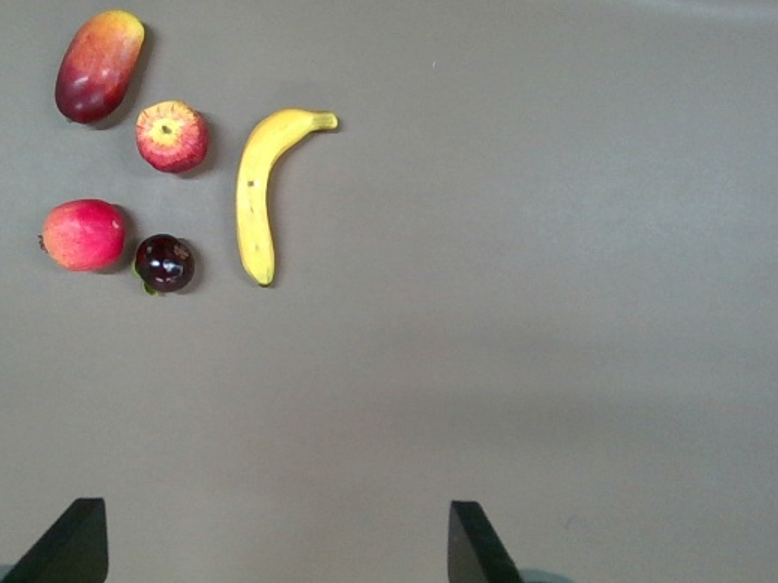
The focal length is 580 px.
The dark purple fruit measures six centimetres across.
